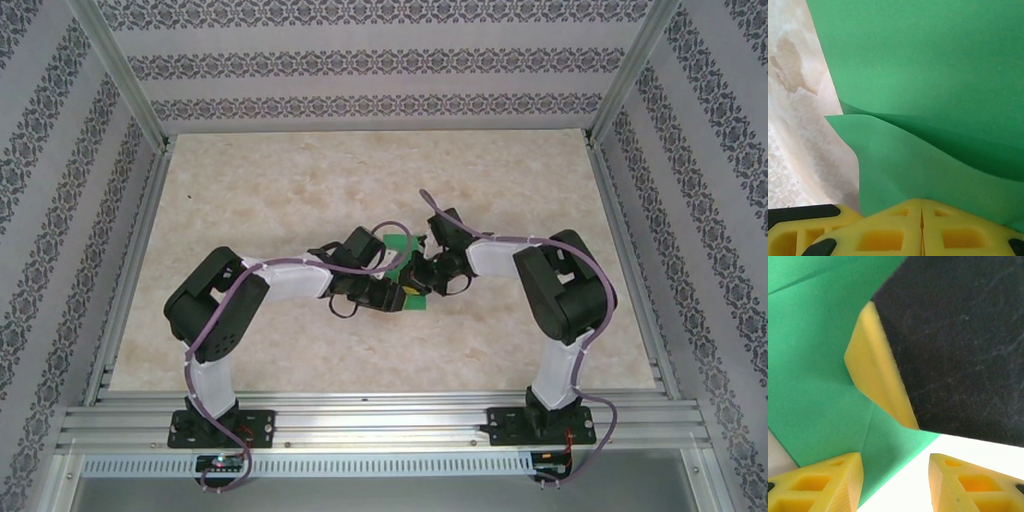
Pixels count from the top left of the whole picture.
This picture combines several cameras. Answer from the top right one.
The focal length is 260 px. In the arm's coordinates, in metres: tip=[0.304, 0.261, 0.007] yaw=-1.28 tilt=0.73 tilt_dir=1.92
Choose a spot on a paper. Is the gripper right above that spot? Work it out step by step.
Paper: at (929, 169)
Going straight down, the gripper lands at: (925, 210)
Gap right in the picture ≈ 0.004 m
Gap up in the picture ≈ 0.023 m
Picture right, in the arm's axes = (cos(yaw), sin(yaw)) = (cos(-1.28), sin(-1.28)) = (0.287, -0.958)
Picture up, in the arm's axes = (-sin(yaw), cos(yaw)) = (0.958, 0.287)
Move = gap right × picture right + gap up × picture up = 0.004 × (0.287, -0.958) + 0.023 × (0.958, 0.287) = (0.023, 0.003) m
New position = tip + move = (0.304, 0.261) + (0.023, 0.003) = (0.327, 0.264) m
Length of the move = √(0.023² + 0.003²) = 0.023 m
Lined up (within 0.02 m)? 0.023 ≥ 0.02, so no
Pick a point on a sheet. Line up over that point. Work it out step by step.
Sheet: at (989, 37)
Going straight down, the gripper lands at: (925, 210)
Gap right in the picture ≈ 0.019 m
Gap up in the picture ≈ 0.064 m
Picture right, in the arm's axes = (cos(yaw), sin(yaw)) = (cos(-1.28), sin(-1.28)) = (0.287, -0.958)
Picture up, in the arm's axes = (-sin(yaw), cos(yaw)) = (0.958, 0.287)
Move = gap right × picture right + gap up × picture up = 0.019 × (0.287, -0.958) + 0.064 × (0.958, 0.287) = (0.067, 0.000) m
New position = tip + move = (0.304, 0.261) + (0.067, 0.000) = (0.371, 0.261) m
Length of the move = √(0.067² + 0.000²) = 0.067 m
Lined up before moving (within 0.02 m)? 0.067 ≥ 0.02, so no
